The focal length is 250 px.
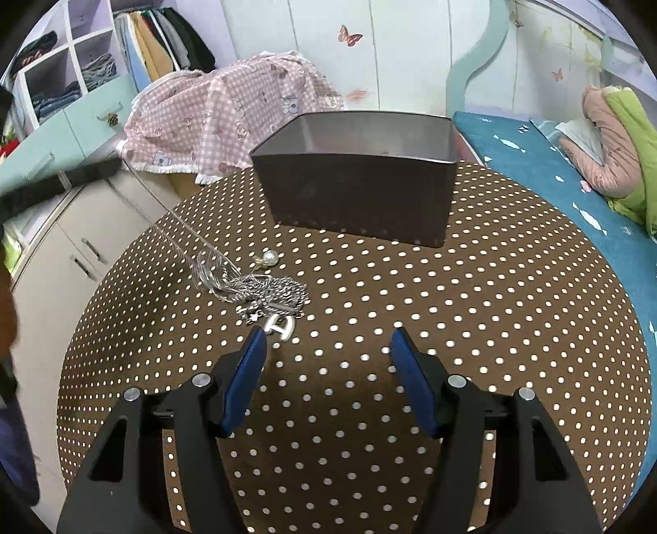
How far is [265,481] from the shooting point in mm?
92

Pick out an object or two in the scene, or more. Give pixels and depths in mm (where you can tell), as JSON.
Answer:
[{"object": "strand", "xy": [164, 210]}, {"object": "dotted table", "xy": [411, 329]}, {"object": "dark box", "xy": [361, 197], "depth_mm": 161}]

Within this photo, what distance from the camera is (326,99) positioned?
0.97m

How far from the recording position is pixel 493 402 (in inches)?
2.48

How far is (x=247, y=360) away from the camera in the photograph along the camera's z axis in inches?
3.61

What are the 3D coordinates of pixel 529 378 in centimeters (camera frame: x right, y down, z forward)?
(11.4, 6.3, 9.9)

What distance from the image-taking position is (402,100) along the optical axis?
1.11 meters

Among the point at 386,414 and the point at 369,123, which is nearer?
the point at 386,414

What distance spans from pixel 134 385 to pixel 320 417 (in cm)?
14.2

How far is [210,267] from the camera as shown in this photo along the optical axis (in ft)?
0.64

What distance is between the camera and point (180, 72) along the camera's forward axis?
74.4 cm

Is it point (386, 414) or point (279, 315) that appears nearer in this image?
point (386, 414)

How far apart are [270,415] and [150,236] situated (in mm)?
257

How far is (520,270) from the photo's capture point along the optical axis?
144mm

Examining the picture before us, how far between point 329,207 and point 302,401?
0.13 m

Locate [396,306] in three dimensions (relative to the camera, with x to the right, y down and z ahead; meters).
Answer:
(0.041, 0.023, 0.147)

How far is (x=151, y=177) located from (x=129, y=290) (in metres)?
0.85

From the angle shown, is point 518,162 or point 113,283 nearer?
point 113,283
